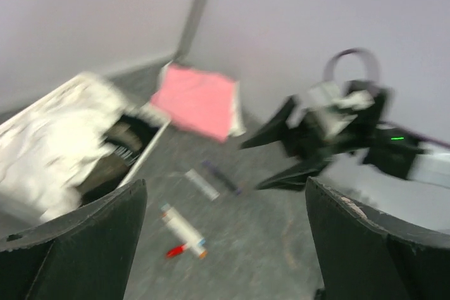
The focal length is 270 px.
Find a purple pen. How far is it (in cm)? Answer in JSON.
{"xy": [215, 171], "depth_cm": 65.3}
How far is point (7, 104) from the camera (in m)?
0.55
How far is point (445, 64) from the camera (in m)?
0.59
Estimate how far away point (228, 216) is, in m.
0.59
